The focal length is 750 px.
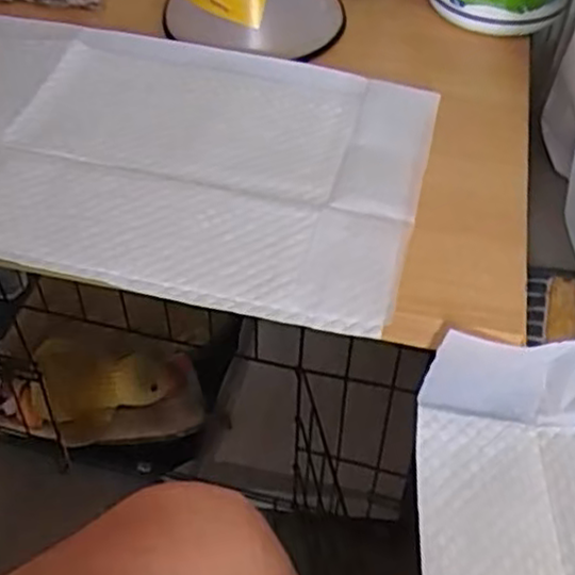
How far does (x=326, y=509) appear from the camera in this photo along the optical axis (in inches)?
34.56

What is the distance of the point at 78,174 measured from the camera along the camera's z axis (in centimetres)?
57.4

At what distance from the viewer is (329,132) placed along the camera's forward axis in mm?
617

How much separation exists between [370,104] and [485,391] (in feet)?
0.871

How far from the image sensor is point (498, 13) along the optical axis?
2.324 ft

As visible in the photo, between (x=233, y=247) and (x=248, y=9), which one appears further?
(x=248, y=9)

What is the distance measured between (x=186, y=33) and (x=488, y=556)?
49.7 cm

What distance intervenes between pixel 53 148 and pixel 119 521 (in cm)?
30.1

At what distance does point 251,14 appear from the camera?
0.670 m

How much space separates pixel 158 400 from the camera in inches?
37.65

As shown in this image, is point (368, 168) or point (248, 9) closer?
point (368, 168)

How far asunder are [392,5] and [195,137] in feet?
1.056

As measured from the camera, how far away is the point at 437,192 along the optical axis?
582mm

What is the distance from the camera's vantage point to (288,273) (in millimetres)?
514

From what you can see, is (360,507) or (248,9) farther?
(360,507)

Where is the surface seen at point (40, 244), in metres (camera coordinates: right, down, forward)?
(-0.170, -0.030, 0.525)

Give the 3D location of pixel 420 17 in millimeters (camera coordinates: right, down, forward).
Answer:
(138, -281, 764)

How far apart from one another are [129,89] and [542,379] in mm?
406

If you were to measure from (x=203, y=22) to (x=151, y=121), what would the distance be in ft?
0.389

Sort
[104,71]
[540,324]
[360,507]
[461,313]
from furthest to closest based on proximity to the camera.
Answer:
[360,507] > [104,71] > [540,324] > [461,313]

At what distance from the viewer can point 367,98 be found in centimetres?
64.1

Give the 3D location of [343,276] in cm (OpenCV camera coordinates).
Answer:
(3.8, -0.8, 50.9)

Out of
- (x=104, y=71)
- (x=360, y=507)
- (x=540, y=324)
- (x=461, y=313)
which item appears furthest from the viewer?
(x=360, y=507)
